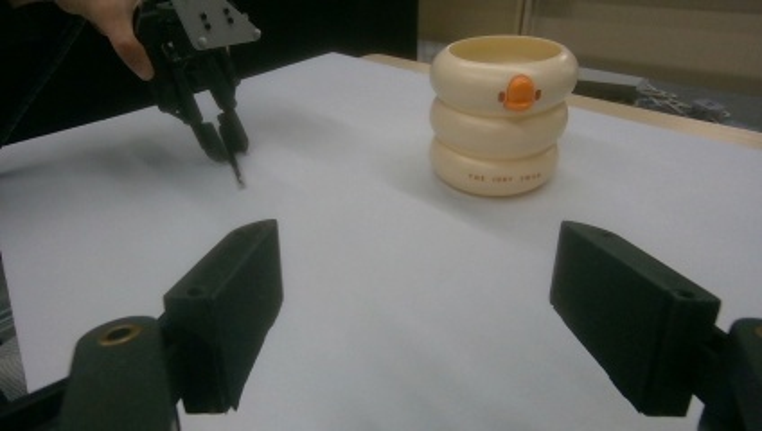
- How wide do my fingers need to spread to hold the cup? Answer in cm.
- around 9.8 centimetres
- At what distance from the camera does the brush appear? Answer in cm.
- around 36.3 centimetres
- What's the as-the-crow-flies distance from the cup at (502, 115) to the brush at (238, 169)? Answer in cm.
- around 23.8 centimetres
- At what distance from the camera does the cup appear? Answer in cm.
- around 26.3 centimetres
